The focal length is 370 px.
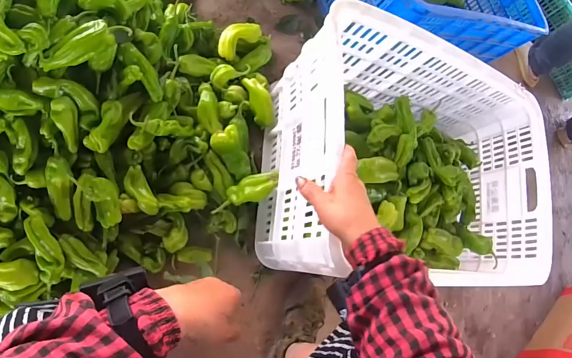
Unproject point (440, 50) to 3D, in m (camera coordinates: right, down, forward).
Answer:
(0.303, -0.239, 0.616)

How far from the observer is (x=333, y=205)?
1.269 feet

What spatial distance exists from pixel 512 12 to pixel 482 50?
0.666 ft

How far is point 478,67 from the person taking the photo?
657mm

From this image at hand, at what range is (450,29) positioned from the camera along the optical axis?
709 mm

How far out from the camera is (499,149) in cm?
82.7

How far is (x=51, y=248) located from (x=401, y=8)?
770mm

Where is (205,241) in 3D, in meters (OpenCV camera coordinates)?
(-0.155, 0.121, 0.691)

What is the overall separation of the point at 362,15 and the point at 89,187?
530 mm

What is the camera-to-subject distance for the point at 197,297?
30.8 cm

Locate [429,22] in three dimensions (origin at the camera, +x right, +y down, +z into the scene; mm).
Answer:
(311, -316, 662)

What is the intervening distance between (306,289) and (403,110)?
1.425 feet

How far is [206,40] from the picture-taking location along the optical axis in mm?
727

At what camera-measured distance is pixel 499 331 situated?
0.92 meters

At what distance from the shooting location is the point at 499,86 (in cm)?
68.4

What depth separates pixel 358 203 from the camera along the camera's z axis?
1.283 ft

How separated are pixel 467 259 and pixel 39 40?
107.1 cm
